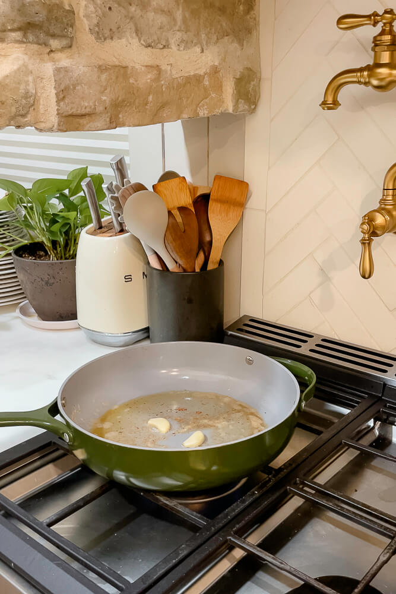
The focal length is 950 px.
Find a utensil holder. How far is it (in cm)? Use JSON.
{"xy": [186, 305], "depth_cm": 163.7}
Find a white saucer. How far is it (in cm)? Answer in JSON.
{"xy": [41, 323], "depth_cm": 182.7}
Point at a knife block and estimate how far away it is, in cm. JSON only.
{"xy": [111, 288], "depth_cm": 168.1}
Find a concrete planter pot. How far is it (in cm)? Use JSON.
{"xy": [47, 285], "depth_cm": 179.1}
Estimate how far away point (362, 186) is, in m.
1.559
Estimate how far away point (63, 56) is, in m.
1.359
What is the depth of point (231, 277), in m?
1.776
